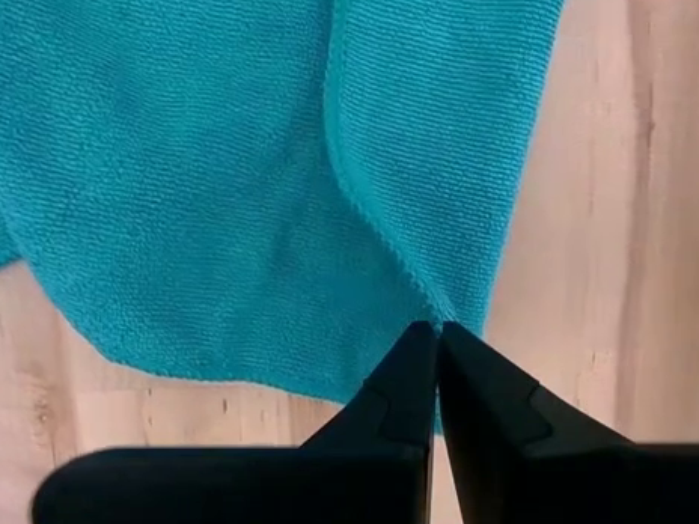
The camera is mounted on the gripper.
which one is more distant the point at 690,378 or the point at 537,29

point at 690,378

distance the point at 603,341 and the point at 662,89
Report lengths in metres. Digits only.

0.069

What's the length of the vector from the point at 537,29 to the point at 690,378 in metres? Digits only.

0.107

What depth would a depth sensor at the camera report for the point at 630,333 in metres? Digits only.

0.132

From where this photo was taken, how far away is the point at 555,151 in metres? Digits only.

0.122

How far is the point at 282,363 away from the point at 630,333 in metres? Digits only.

0.097

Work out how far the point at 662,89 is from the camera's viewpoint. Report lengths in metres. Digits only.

0.118

